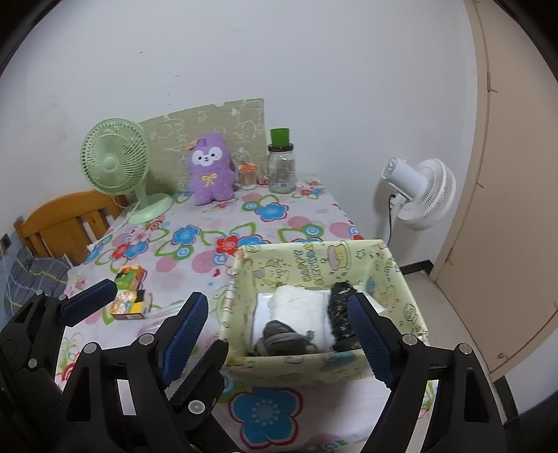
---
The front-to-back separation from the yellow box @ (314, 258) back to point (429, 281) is 89.6 centimetres.
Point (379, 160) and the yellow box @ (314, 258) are 67.0 centimetres apart.
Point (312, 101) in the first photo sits 58.9 centimetres from the camera.
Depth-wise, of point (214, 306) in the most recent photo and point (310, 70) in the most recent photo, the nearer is point (214, 306) in the most recent photo.
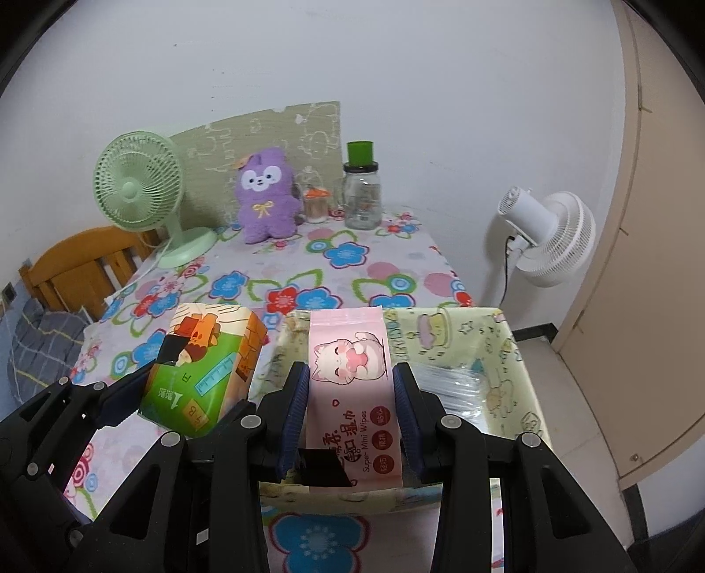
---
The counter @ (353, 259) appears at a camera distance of 47.4 centimetres.
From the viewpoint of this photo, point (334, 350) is 12.8 centimetres away.
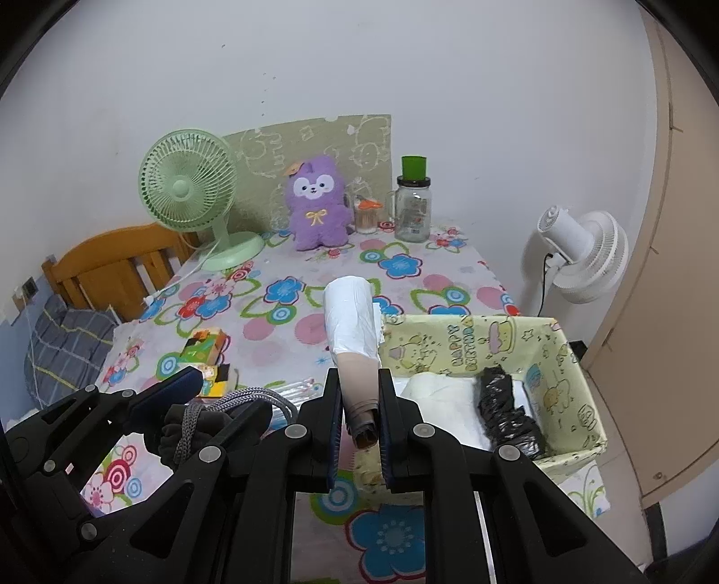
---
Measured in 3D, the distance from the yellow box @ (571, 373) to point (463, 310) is 22.2 centimetres.
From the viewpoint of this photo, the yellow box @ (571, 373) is 19.0 centimetres away.
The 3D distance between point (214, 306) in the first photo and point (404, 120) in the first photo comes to 88.7 centimetres.
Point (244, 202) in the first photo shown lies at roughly 58.2 centimetres from the camera.
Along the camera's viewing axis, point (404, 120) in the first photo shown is 64.0 centimetres out.
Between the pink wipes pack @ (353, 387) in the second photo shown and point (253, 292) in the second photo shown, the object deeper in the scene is point (253, 292) in the second photo shown.
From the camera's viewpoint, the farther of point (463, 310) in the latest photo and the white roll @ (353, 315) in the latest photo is point (463, 310) in the latest photo.
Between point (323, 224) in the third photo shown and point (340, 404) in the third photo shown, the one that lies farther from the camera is point (323, 224) in the third photo shown.
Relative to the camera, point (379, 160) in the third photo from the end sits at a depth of 73.7 centimetres.
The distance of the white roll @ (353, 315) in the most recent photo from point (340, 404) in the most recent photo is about 4.8 centimetres.
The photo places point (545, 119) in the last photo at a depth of 49.2 centimetres.
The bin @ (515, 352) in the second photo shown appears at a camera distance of 18.4 centimetres.
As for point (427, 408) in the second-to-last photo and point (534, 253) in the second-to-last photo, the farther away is point (534, 253) in the second-to-last photo.
